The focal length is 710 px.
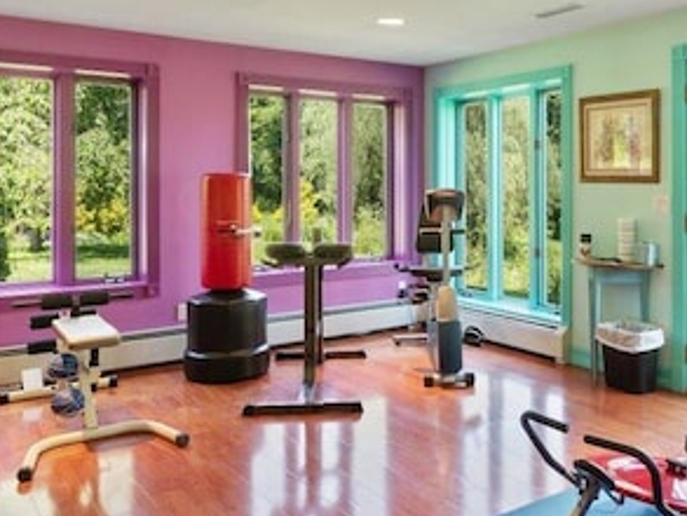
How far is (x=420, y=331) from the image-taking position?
6.45m

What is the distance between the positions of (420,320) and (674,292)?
2.58 meters

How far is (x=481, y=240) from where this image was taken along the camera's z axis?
21.1 ft

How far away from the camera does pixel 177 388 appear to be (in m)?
5.09

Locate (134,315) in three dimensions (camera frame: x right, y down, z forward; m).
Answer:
(-1.52, 0.40, 5.62)

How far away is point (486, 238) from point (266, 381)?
7.91 ft

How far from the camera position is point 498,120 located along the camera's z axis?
6208 millimetres

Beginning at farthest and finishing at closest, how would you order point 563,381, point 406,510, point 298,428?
1. point 563,381
2. point 298,428
3. point 406,510

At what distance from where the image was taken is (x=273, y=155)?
6173 millimetres

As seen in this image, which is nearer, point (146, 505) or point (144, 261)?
point (146, 505)

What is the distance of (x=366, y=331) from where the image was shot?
6.54 metres

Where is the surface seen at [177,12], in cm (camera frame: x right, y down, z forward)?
(-108, -163, 477)

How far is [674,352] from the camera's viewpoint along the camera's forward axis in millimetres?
4564

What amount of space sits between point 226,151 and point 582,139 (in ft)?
9.24

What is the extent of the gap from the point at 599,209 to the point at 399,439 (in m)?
2.39

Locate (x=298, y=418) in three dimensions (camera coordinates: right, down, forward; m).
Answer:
(-0.24, 0.93, 4.36)

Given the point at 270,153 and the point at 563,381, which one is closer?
the point at 563,381

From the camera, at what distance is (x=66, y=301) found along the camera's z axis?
4259mm

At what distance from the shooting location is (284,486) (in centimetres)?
339

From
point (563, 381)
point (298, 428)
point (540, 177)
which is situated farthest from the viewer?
point (540, 177)

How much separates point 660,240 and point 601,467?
244 centimetres

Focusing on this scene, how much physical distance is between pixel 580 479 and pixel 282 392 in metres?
2.55

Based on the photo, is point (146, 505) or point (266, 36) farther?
point (266, 36)
